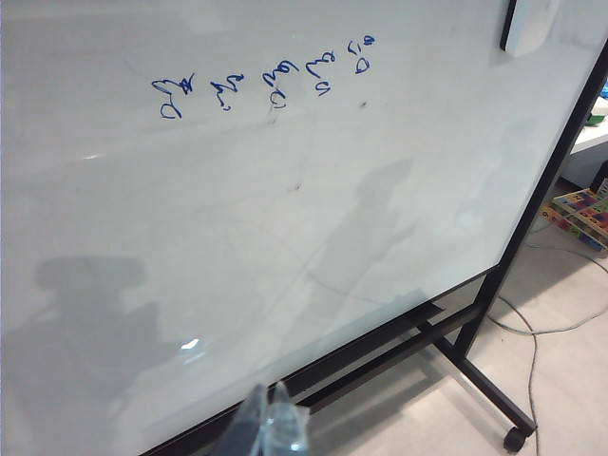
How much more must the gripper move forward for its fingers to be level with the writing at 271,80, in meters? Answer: 0.357 m
